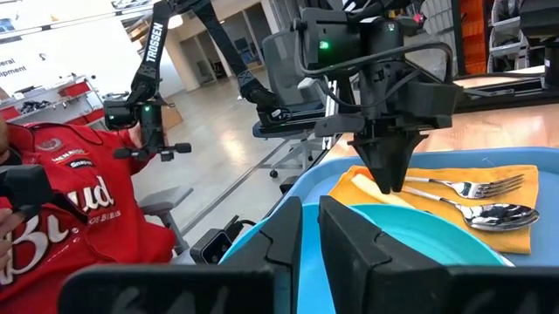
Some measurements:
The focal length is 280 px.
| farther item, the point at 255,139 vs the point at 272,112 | the point at 255,139 |
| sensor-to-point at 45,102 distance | 4.6 metres |
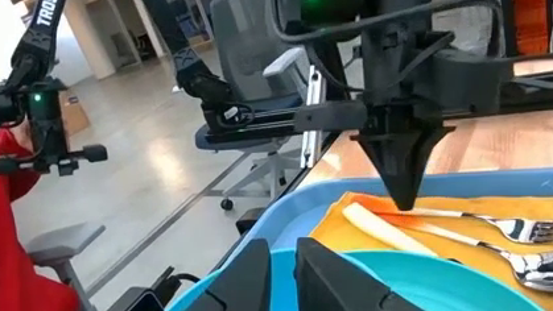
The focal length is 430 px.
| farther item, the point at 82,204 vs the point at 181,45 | the point at 82,204 |
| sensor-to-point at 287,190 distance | 0.6 metres |
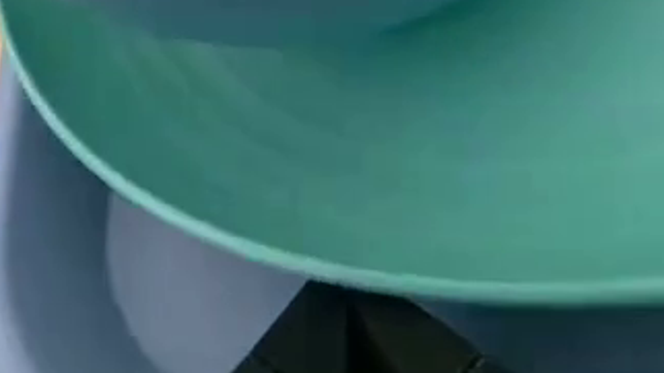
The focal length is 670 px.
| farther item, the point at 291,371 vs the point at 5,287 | the point at 5,287 |
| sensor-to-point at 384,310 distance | 0.1 metres |
